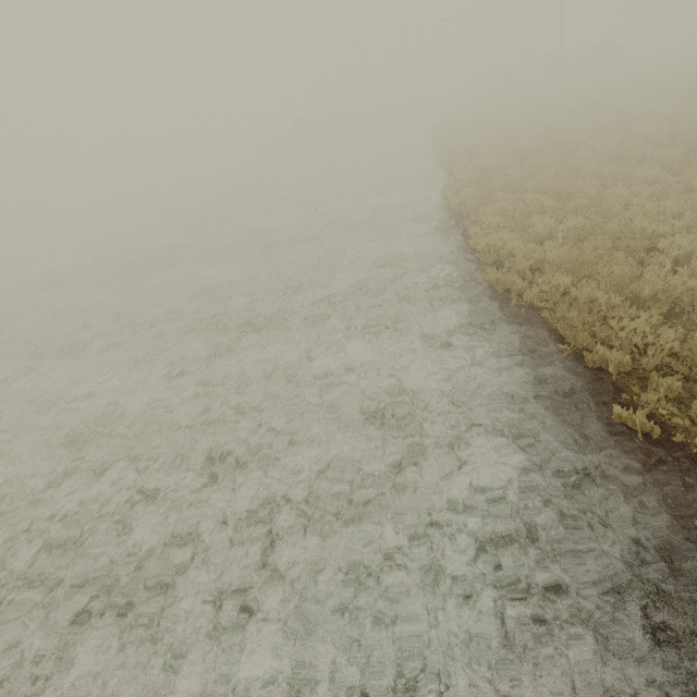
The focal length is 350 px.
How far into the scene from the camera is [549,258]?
19.4 ft

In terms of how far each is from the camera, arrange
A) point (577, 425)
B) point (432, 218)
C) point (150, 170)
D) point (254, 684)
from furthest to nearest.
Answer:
1. point (150, 170)
2. point (432, 218)
3. point (577, 425)
4. point (254, 684)

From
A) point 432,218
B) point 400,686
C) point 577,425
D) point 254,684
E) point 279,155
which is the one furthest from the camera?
point 279,155

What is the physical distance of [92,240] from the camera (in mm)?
20328

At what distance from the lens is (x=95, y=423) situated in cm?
629

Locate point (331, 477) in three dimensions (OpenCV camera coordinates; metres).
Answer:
(-0.21, 1.63, 4.39)

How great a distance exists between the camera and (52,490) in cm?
523

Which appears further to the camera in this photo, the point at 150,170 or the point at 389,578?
the point at 150,170

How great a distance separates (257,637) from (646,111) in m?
22.4

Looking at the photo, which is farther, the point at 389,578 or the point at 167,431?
the point at 167,431

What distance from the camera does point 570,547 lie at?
321 cm

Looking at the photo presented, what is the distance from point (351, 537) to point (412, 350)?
10.5 ft

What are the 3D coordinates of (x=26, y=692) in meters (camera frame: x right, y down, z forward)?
(-3.05, 3.25, 3.30)

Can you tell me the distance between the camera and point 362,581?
3.43 m

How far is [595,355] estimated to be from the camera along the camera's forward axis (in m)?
4.56

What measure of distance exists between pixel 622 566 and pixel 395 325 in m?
4.63

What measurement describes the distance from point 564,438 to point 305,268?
7.68 meters

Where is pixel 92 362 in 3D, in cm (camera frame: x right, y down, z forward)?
(-597, 32, 812)

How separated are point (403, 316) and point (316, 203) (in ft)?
37.3

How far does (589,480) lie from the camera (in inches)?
142

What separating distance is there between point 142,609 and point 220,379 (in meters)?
3.60

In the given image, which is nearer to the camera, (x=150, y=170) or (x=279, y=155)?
(x=279, y=155)

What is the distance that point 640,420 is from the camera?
373cm
